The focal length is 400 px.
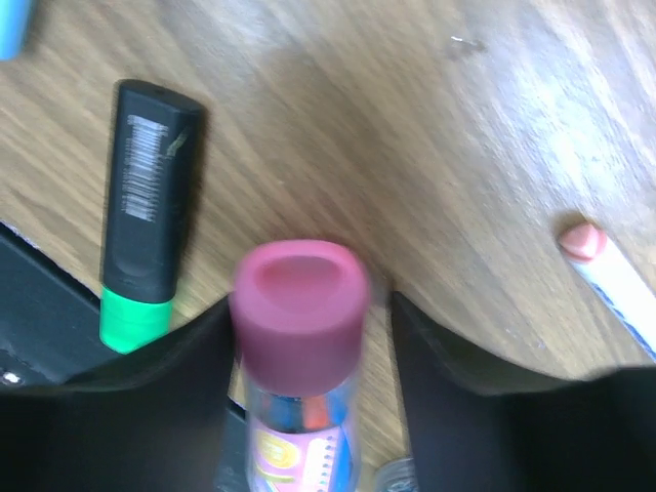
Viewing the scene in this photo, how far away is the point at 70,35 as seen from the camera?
0.364 ft

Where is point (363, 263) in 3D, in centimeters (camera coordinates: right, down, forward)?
(1.2, 0.6, 14.4)

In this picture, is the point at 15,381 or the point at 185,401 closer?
the point at 185,401

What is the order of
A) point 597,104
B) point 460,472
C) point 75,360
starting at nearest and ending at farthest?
point 460,472
point 597,104
point 75,360

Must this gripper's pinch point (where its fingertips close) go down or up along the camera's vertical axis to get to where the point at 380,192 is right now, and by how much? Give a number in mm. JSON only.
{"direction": "up", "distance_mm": 37}

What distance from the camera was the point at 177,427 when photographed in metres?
0.084

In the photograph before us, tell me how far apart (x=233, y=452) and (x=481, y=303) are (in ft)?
0.552

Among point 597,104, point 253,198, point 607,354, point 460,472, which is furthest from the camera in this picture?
point 607,354

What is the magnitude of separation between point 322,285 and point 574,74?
0.287 feet

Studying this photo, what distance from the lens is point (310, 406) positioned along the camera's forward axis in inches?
4.98

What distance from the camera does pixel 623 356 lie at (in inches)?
6.09

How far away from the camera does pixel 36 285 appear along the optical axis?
17.0cm

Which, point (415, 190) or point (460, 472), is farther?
point (415, 190)

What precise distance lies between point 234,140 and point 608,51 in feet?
0.338

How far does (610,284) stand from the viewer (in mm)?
125

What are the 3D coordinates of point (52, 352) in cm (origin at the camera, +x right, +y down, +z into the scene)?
(-13.5, 5.1, 19.3)

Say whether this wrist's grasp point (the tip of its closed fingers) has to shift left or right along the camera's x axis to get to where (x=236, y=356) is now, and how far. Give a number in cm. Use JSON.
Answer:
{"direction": "left", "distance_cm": 2.6}

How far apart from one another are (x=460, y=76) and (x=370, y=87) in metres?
0.024

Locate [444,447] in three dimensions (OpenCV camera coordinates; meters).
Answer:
(0.022, 0.038, 0.077)

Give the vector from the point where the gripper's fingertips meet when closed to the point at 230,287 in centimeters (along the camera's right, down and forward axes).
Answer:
(-3.3, -0.4, 0.8)

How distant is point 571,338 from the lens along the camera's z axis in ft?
0.501

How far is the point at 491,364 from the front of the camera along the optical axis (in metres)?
0.081

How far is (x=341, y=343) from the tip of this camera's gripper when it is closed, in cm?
3.4

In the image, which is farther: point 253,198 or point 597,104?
point 253,198

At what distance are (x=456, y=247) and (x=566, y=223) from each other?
0.034 metres

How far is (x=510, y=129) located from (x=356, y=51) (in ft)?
0.158

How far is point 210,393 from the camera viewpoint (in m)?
0.106
